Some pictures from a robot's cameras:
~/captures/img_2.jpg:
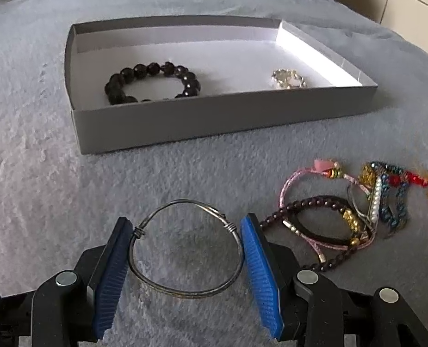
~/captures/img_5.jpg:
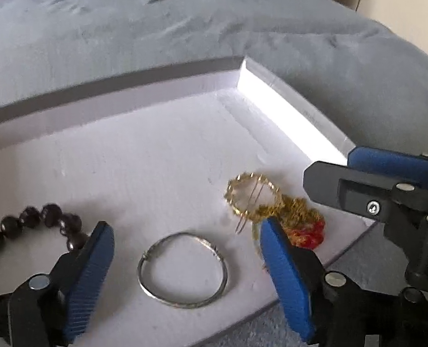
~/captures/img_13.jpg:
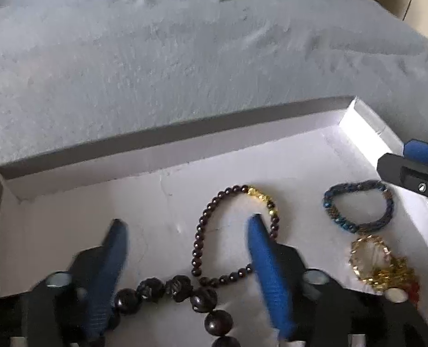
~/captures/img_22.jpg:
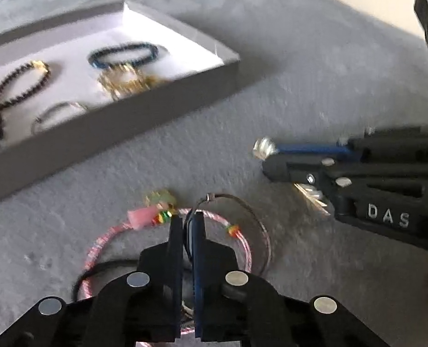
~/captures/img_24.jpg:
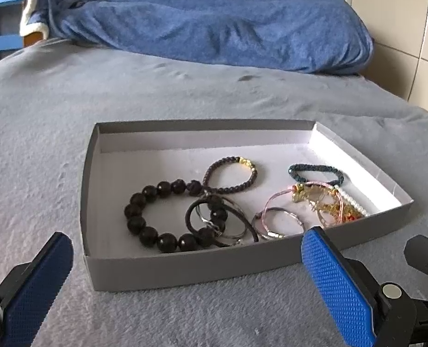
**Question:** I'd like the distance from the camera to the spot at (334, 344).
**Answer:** 5.8 inches

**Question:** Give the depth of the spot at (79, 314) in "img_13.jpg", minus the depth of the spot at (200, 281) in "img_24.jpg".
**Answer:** -4.4 inches

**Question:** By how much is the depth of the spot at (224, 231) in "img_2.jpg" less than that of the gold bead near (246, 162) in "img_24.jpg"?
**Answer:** 6.4 inches

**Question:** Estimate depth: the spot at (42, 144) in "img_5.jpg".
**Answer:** 7.5 inches

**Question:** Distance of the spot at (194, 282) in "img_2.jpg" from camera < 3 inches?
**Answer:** No

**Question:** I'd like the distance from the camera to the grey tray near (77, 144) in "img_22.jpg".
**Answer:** 6.0 inches

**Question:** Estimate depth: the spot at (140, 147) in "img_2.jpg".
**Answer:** 7.4 inches

